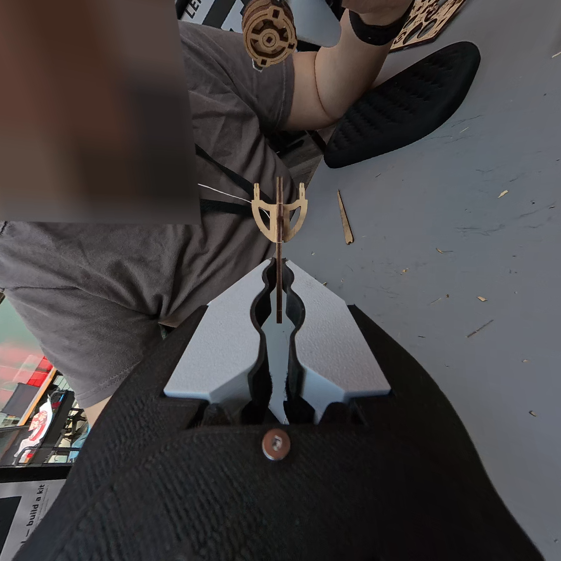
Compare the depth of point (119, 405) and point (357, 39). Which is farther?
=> point (357, 39)
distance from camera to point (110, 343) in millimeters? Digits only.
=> 283
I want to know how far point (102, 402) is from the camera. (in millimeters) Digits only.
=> 276
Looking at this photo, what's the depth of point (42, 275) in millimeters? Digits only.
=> 265
